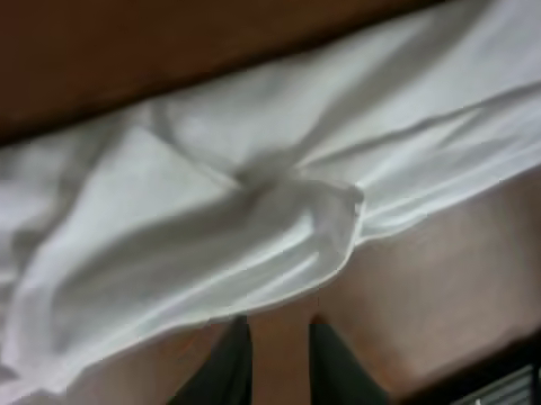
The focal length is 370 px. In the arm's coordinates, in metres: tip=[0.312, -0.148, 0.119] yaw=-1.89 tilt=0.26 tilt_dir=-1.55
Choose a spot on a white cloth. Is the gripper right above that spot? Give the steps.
White cloth: pixel (131, 228)
Where the gripper would land: (229, 181)
Error right in the picture ≈ -0.057 m
Error up in the picture ≈ -0.024 m
Picture right, in the arm's axes = (cos(yaw), sin(yaw)) = (cos(-1.89), sin(-1.89)) = (-0.314, -0.949)
Picture up, in the arm's axes = (-sin(yaw), cos(yaw)) = (0.949, -0.314)
Move = error right × picture right + error up × picture up = -0.057 × (-0.314, -0.949) + (-0.024) × (0.949, -0.314) = (-0.005, 0.062) m
Goal = tip + move = (0.312, -0.148) + (-0.005, 0.062) = (0.307, -0.086) m
Distance to move = √((-0.005)² + 0.062²) = 0.062 m
Lined up (within 0.02 m)? 0.062 ≥ 0.02, so no
